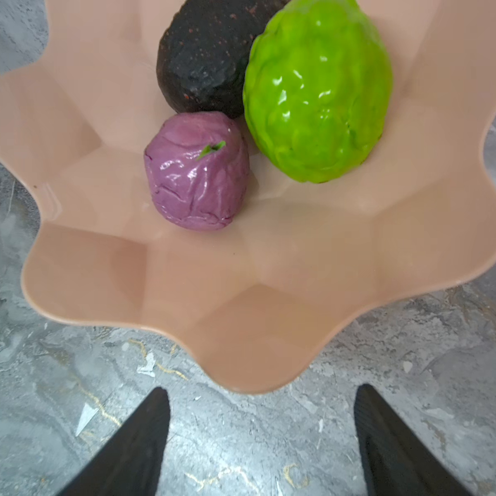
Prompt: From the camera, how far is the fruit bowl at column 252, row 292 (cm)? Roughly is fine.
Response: Approximately 14 cm.

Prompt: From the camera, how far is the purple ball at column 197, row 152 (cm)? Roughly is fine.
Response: Approximately 13 cm.

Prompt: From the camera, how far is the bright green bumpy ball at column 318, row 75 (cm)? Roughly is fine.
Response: Approximately 11 cm.

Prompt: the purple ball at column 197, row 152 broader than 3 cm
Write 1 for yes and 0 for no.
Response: 1

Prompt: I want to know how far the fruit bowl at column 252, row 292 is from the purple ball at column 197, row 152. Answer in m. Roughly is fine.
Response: Approximately 0.07 m.

